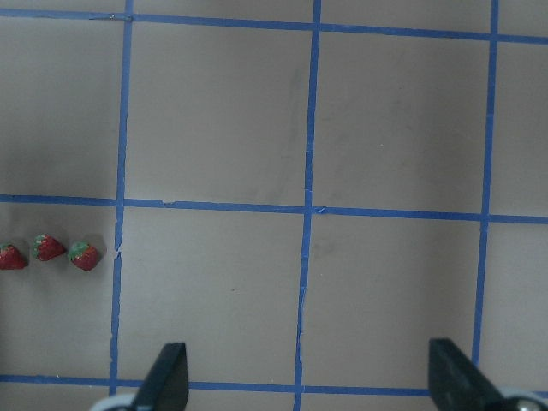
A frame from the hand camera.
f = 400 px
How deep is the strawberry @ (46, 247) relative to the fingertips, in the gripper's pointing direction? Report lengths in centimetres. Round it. around 32 cm
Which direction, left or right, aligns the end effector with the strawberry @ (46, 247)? left
